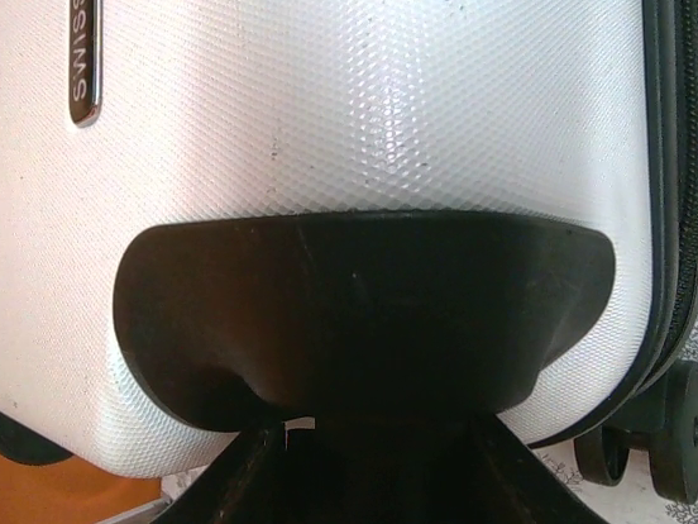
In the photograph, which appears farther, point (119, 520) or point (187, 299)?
point (119, 520)

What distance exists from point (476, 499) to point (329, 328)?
0.125 feet

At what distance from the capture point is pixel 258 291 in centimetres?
6.8

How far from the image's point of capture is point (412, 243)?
0.062m

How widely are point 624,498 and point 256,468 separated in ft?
0.789

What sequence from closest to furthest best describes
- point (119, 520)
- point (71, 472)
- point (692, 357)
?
point (692, 357), point (71, 472), point (119, 520)

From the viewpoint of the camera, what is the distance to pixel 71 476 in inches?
20.23

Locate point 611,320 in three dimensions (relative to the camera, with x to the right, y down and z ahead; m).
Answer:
(0.056, 0.013, 0.103)

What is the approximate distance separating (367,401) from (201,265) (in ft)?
0.102

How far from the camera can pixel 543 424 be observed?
0.104 metres

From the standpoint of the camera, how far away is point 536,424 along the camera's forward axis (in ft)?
0.339

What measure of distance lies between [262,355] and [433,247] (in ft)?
0.096

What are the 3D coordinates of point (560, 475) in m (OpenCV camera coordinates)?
(0.113, 0.114, 0.257)

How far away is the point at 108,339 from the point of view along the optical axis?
0.310 ft

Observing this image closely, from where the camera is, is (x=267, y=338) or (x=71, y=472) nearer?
(x=267, y=338)

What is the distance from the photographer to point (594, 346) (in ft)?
0.338

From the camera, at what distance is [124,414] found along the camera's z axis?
0.310 feet
